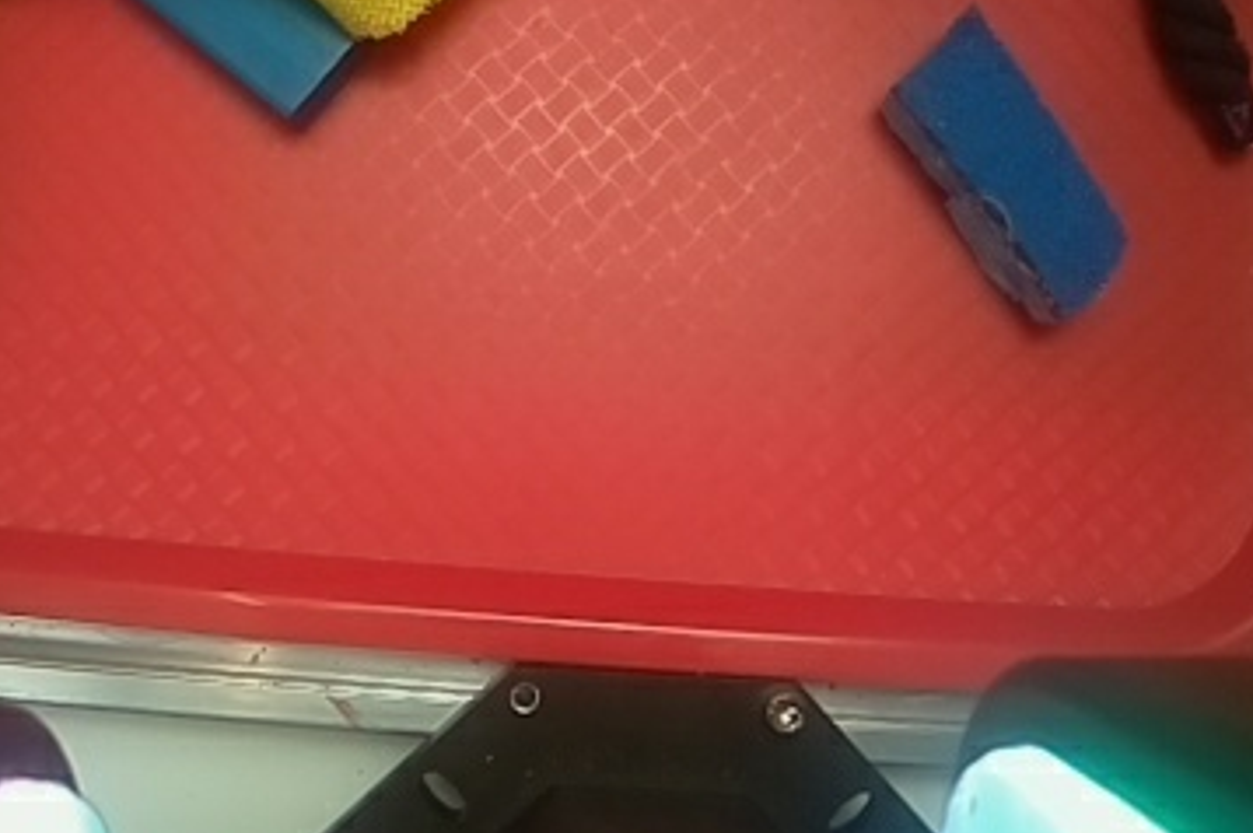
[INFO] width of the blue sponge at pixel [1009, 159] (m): 0.032
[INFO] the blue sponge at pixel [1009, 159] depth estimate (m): 0.266
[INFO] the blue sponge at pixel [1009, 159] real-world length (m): 0.070
